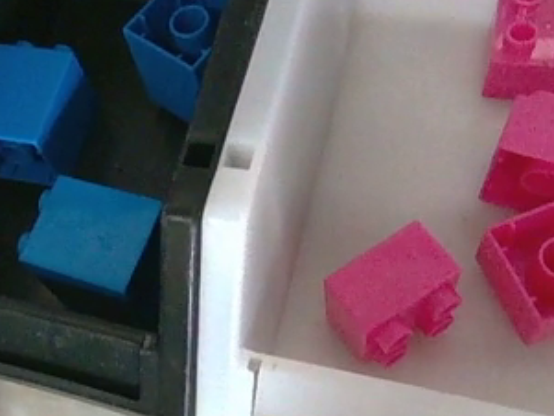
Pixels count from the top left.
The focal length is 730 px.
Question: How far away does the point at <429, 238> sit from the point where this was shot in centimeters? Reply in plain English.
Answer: From the viewpoint of this photo, the point at <429, 238> is 20.8 centimetres away.

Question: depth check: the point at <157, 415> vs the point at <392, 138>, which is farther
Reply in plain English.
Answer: Looking at the point at <157, 415> and the point at <392, 138>, the one further back is the point at <392, 138>.

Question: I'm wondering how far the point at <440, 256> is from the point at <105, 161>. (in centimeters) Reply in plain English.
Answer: The direct distance between the point at <105, 161> and the point at <440, 256> works out to 12.9 centimetres.

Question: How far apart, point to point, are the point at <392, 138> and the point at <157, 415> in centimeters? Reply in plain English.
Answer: The distance of the point at <392, 138> from the point at <157, 415> is about 12.7 centimetres.

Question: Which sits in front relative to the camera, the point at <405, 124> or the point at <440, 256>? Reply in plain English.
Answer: Between the point at <440, 256> and the point at <405, 124>, the nearer to the camera turns out to be the point at <440, 256>.

